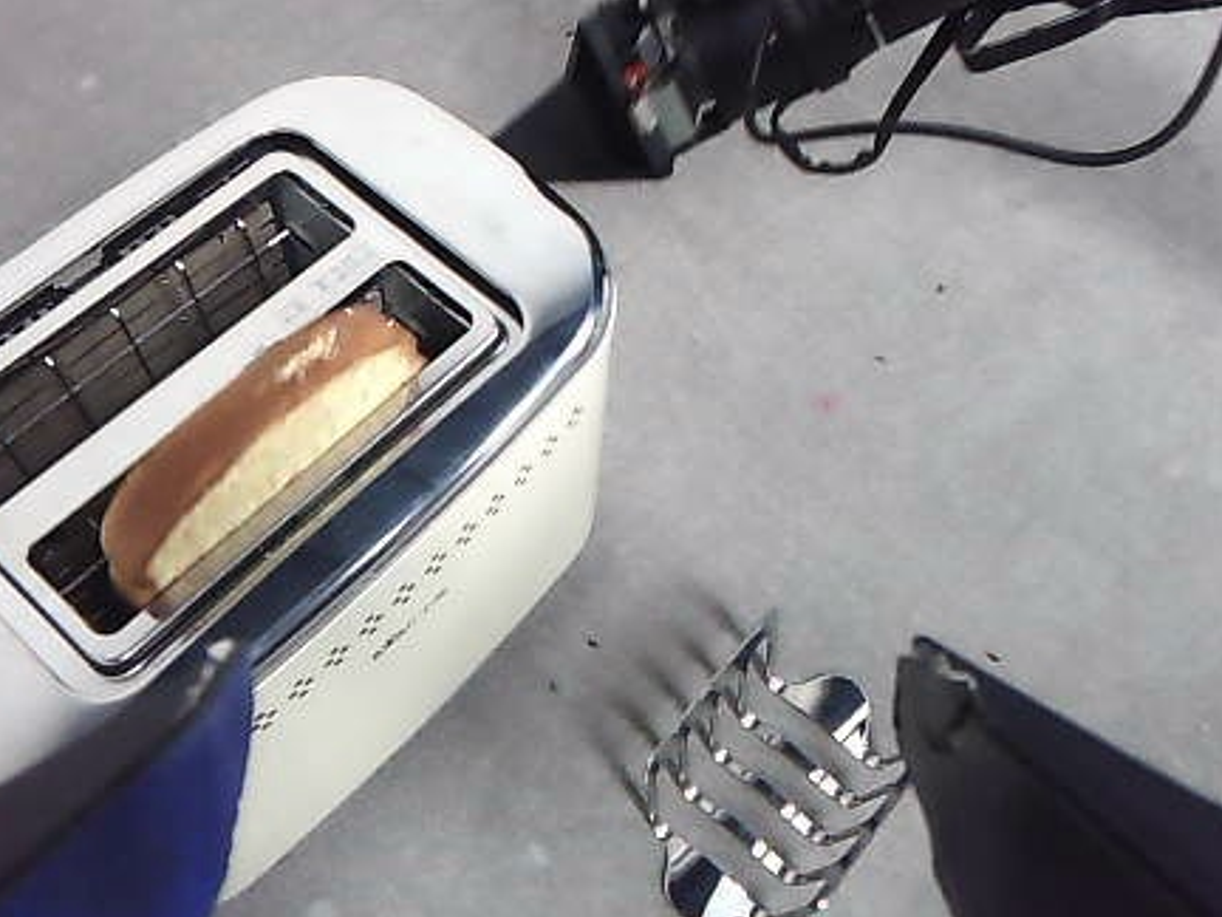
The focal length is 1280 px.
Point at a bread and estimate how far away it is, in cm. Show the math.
Position in the image: (284, 411)
Edge pixels: (108, 558), (394, 323)
Apparent size = sqrt((394 - 108)**2 + (558 - 323)**2) = 370 px
Real size ~ 9.4 cm
Distance = focal length * real size / apparent size = 1280 * 9.4 / 370 = 32.5 cm
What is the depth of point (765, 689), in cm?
52.0
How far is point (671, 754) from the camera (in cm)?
50.4
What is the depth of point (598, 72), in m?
0.55
